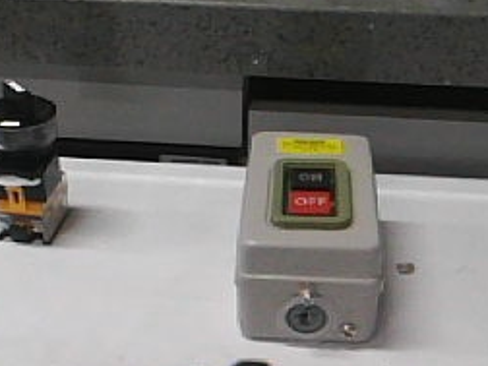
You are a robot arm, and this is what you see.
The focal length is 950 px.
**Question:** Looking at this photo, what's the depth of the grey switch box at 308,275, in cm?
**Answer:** 37.5 centimeters

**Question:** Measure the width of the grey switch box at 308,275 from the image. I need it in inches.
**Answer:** 2.2 inches

